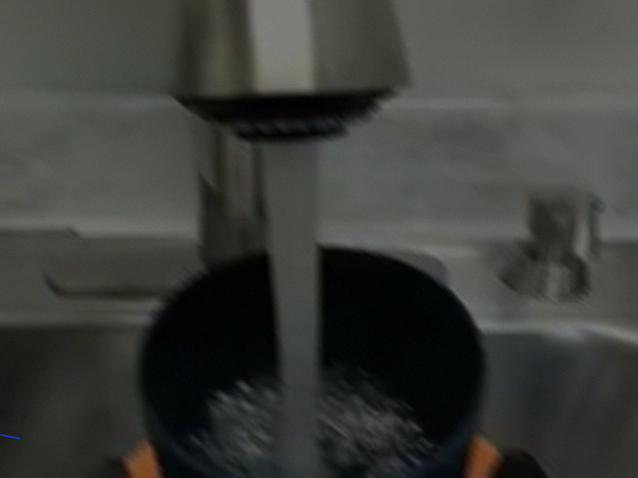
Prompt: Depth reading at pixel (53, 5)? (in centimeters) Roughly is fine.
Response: 41 centimeters

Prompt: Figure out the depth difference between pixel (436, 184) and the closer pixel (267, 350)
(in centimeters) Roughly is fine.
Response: 28 centimeters

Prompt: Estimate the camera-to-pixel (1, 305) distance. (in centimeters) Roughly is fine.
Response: 35 centimeters

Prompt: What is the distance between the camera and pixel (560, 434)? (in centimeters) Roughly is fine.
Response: 35 centimeters

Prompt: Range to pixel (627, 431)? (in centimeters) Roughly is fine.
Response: 33 centimeters

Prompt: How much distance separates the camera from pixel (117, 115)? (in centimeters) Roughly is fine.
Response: 42 centimeters

